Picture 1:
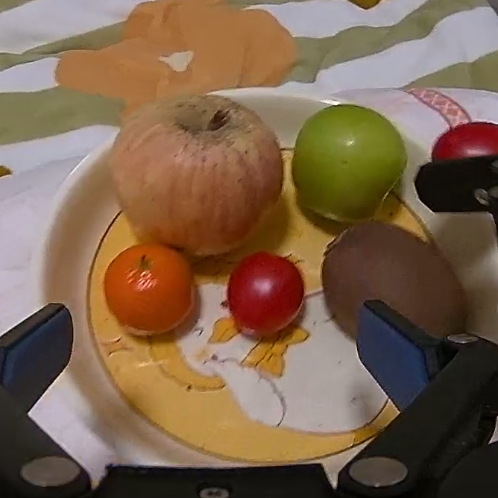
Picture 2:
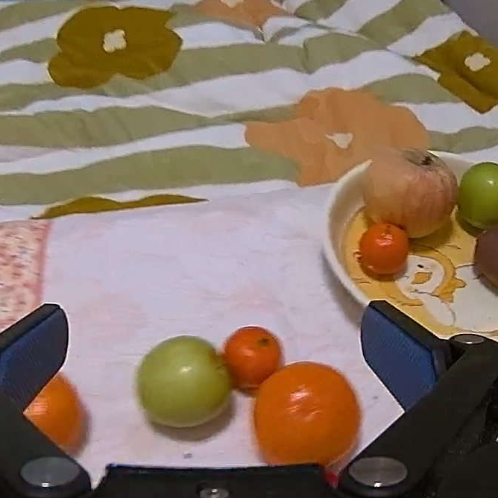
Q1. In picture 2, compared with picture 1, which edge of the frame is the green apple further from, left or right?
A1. right

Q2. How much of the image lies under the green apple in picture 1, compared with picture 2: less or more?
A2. more

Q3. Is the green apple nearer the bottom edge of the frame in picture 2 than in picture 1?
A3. yes

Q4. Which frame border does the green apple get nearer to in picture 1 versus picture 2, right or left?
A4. right

